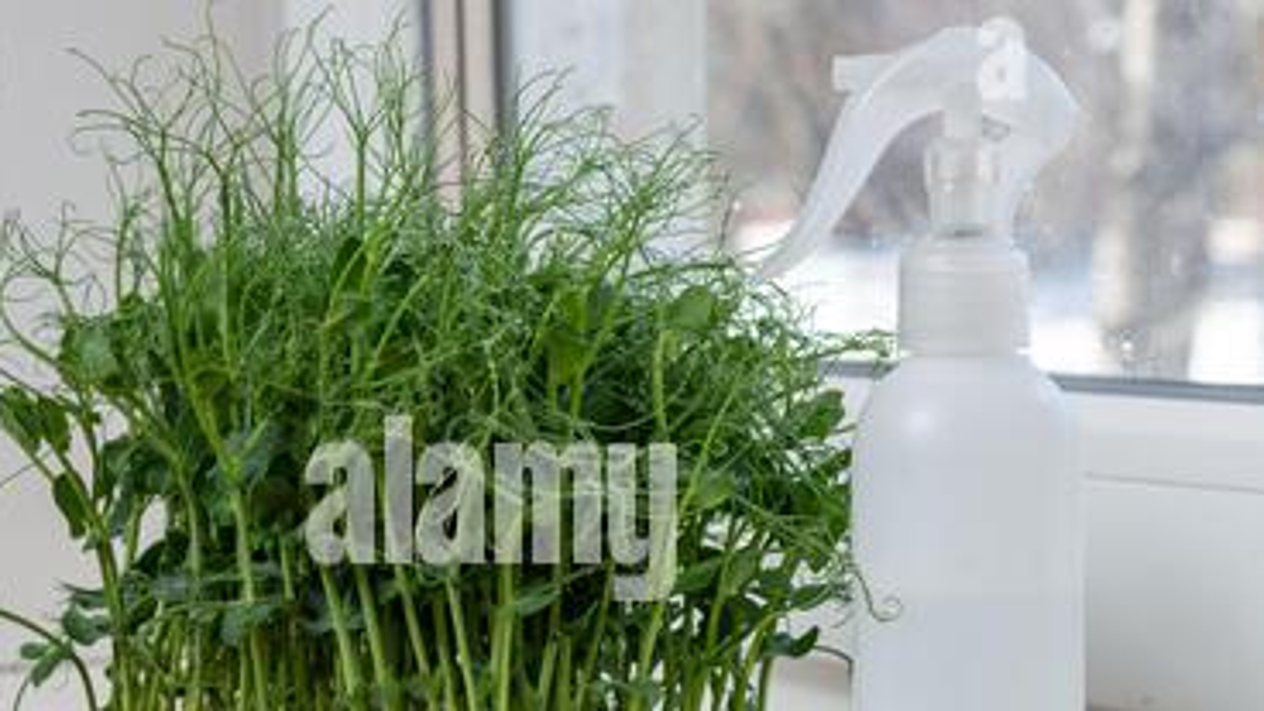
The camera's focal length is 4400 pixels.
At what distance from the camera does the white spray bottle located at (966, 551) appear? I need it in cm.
90.8 cm
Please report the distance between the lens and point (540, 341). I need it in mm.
921 mm
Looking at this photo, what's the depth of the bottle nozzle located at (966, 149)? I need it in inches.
36.2 in
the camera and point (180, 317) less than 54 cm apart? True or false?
false
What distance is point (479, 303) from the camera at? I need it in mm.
925 mm
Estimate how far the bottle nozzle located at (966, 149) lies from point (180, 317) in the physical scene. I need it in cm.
17.6 cm
